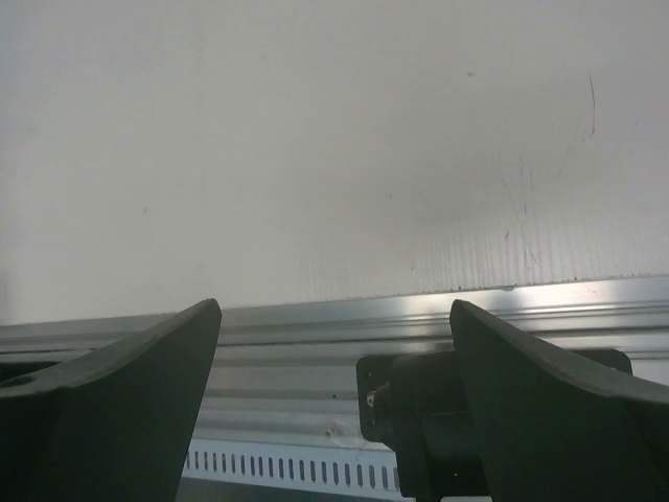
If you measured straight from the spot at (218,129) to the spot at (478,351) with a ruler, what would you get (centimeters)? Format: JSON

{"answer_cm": 40.5}

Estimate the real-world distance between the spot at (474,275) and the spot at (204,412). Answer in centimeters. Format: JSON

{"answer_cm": 30.1}

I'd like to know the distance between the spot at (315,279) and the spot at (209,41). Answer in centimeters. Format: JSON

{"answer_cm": 30.7}

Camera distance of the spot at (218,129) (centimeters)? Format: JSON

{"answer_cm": 45.0}

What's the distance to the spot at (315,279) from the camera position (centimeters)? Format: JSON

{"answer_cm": 39.2}

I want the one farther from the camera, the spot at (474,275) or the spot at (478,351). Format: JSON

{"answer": "spot at (474,275)"}

